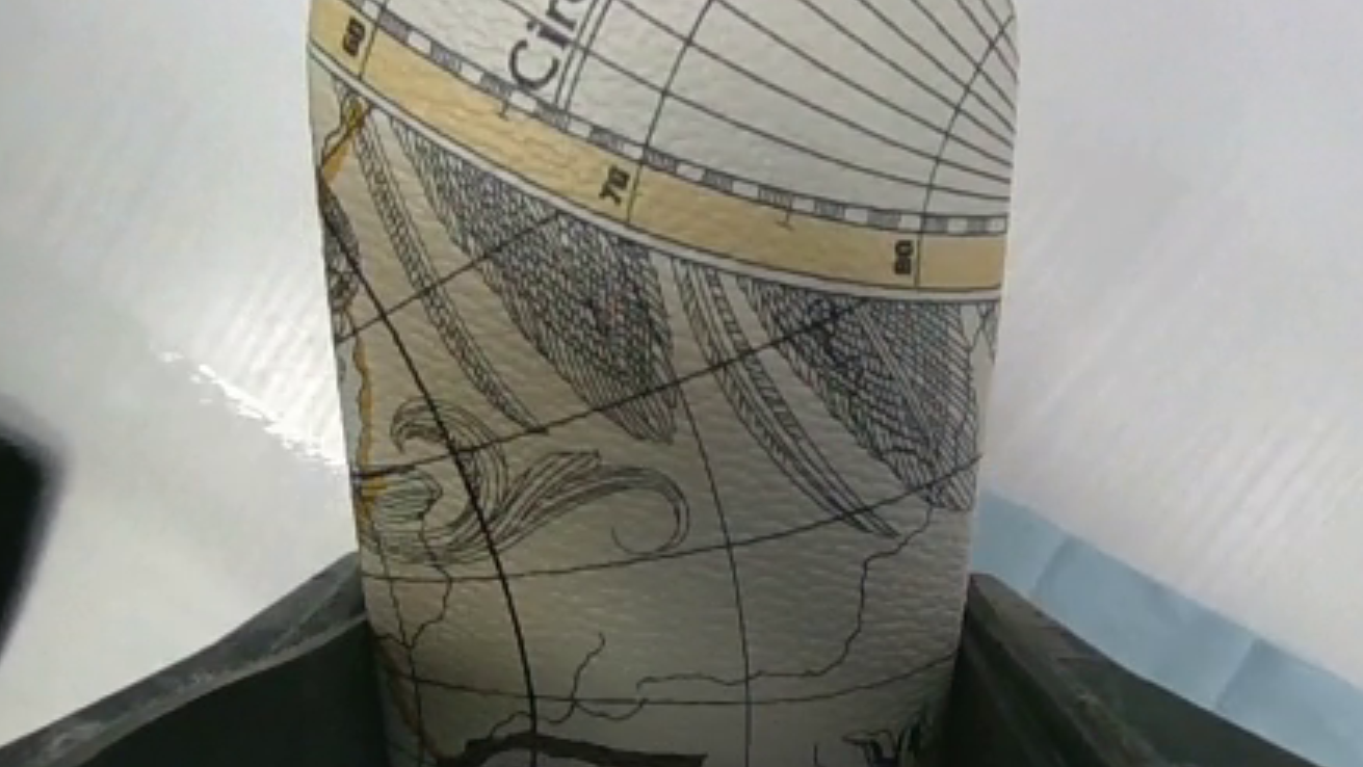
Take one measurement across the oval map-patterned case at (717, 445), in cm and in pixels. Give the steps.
Real span ~ 5.8 cm
Edges: (350, 445), (977, 445)
Span in pixels = 977 - 350 = 627 px
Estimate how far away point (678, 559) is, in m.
0.112
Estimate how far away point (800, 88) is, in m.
0.098
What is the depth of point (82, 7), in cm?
23.4
